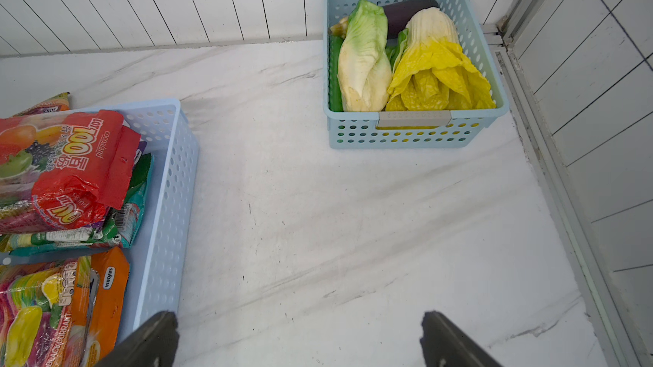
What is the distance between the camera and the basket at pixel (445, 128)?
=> ~0.317 m
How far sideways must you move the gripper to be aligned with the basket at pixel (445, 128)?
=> 0.182 m to the right
